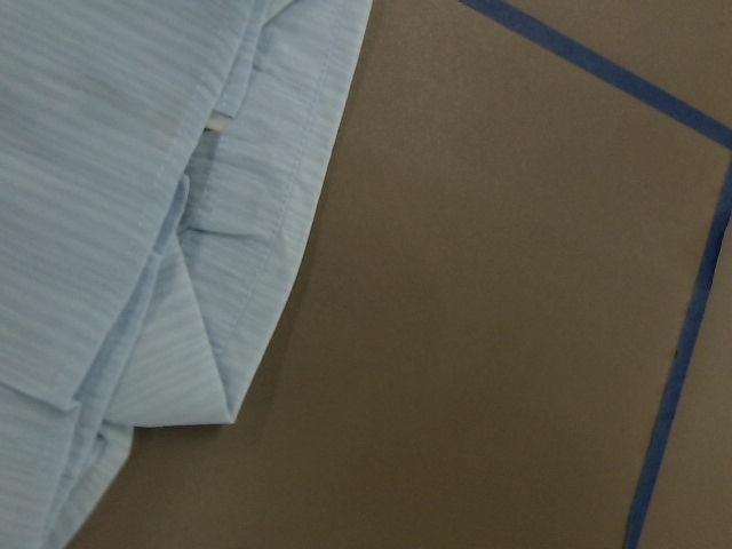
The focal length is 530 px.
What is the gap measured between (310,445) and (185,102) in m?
0.14

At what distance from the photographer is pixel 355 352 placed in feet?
0.69

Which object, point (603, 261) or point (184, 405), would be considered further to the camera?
point (603, 261)

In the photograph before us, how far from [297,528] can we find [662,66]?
26.3 cm

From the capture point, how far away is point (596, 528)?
0.791 feet

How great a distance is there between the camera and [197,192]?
193 millimetres

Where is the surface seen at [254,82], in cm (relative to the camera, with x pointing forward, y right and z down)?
(19.9, -4.2, -7.1)

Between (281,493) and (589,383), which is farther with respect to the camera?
(589,383)

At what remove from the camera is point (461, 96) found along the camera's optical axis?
8.75 inches

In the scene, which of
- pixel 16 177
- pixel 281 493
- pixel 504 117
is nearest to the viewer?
pixel 16 177

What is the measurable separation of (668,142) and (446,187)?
0.387ft

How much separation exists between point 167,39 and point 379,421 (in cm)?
16.5

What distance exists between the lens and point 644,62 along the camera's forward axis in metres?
0.25

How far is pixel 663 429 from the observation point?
25.2cm

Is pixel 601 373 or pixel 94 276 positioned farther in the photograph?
pixel 601 373

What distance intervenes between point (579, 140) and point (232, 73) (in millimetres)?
152

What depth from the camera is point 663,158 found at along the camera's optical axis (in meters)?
0.25

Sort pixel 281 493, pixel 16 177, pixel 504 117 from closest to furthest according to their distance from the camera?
pixel 16 177
pixel 281 493
pixel 504 117

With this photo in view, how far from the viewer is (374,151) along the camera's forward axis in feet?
0.70

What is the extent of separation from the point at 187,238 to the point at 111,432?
72 mm

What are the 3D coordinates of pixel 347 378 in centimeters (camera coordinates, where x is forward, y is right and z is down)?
(20.9, -0.8, 4.2)

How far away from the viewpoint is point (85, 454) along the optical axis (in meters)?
0.18

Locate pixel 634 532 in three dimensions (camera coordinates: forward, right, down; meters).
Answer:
(0.247, 0.125, 0.122)
